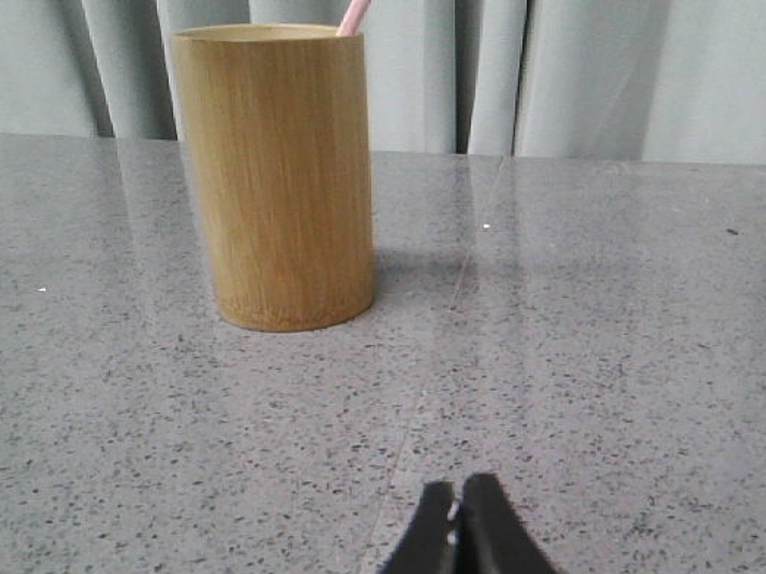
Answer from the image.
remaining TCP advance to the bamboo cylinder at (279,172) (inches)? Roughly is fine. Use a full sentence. Depth-wise, along the approach, the bamboo cylinder at (279,172) lies in front of the fingers by 8 inches.
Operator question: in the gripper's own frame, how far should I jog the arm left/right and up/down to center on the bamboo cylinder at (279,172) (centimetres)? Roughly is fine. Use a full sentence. To center the bamboo cylinder at (279,172) on the tool axis, the gripper moves 8 centimetres to the left and 3 centimetres up.
